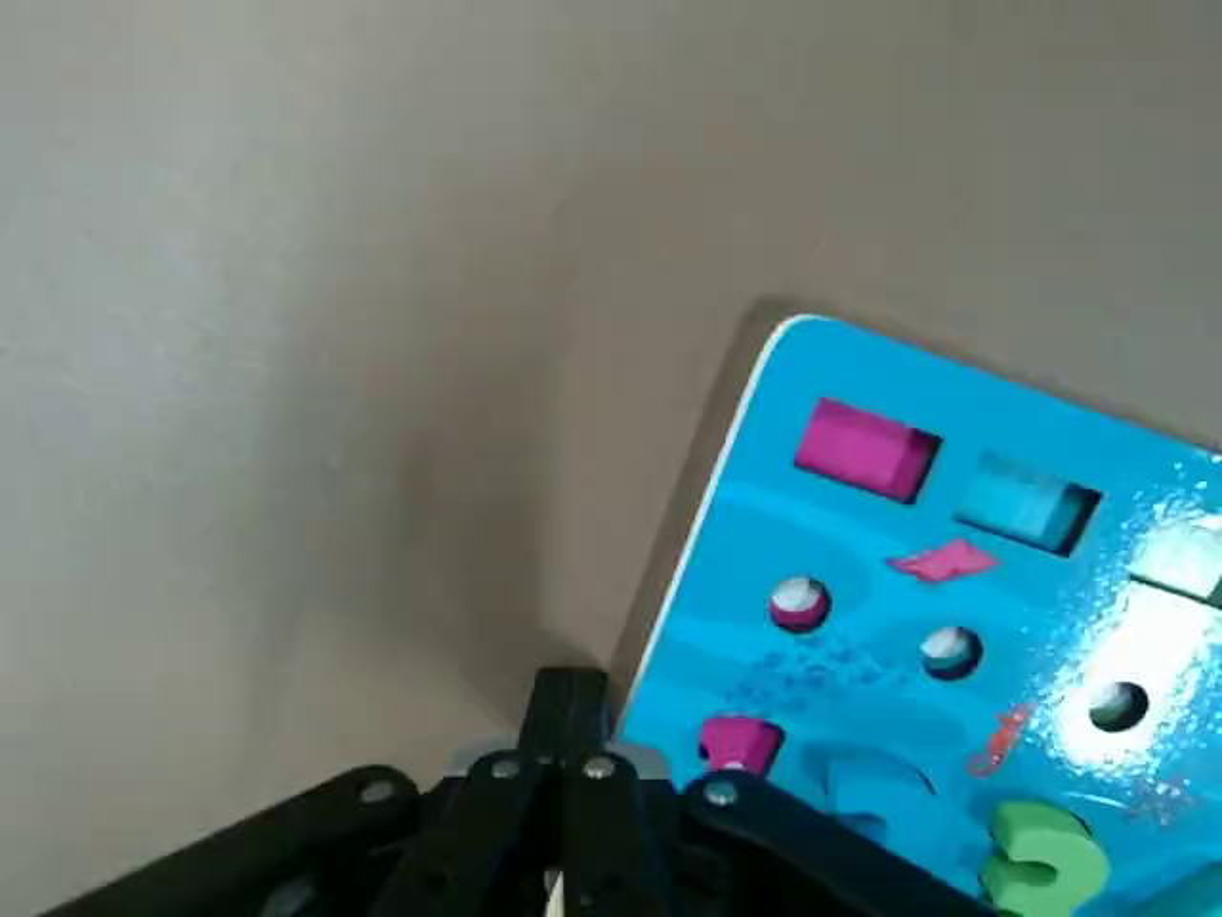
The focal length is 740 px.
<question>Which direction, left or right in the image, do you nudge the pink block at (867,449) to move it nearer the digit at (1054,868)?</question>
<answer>right</answer>
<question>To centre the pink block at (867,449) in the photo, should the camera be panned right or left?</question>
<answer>right</answer>
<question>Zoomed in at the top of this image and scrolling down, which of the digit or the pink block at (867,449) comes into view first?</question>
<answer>the pink block</answer>
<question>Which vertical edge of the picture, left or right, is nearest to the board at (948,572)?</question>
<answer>right</answer>
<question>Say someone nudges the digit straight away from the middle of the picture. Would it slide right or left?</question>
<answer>right</answer>
